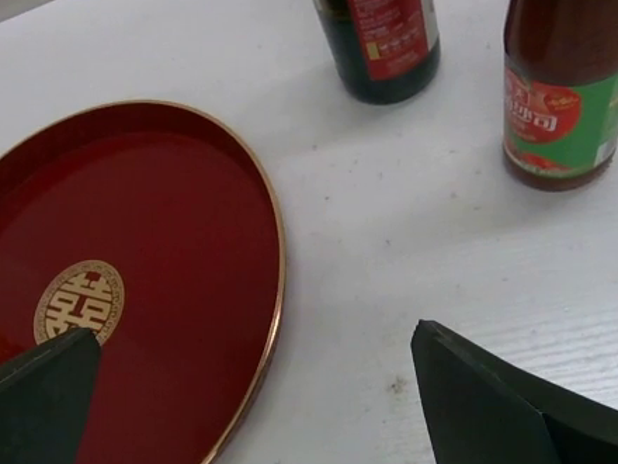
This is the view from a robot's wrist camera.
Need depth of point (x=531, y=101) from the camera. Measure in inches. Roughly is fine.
10 inches.
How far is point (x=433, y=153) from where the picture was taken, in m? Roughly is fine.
0.33 metres.
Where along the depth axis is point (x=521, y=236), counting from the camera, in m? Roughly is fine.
0.29 metres.
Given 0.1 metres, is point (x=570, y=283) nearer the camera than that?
No.
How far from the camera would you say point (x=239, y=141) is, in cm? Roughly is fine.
34 centimetres.
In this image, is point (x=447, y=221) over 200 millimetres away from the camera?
Yes.
